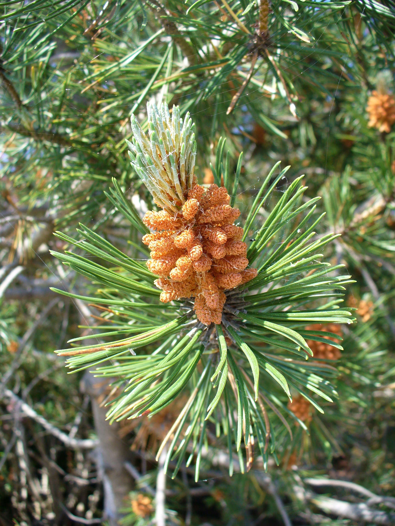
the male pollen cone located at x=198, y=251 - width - 27 mm.
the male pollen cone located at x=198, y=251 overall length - 40 mm.
